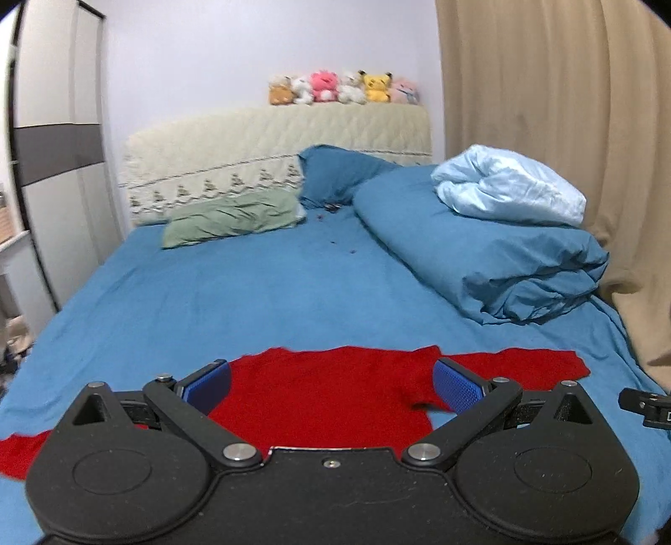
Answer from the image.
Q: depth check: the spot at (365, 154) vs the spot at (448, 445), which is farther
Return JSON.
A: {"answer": "spot at (365, 154)"}
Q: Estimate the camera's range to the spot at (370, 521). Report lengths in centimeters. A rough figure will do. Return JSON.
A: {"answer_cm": 4}
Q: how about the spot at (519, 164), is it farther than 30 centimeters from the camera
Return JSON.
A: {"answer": true}
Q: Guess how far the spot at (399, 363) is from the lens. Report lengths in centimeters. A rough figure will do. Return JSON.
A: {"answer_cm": 55}
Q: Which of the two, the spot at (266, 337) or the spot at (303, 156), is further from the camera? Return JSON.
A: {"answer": "spot at (303, 156)"}
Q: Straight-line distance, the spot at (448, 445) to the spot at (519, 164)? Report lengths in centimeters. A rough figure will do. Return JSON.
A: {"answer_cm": 77}
